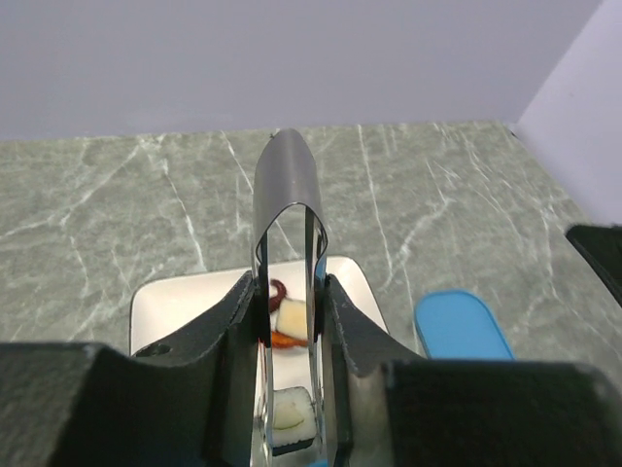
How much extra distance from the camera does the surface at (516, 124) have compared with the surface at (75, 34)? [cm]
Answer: 36.2
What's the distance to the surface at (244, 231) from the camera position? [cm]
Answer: 48.6
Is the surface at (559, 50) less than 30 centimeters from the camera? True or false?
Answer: false
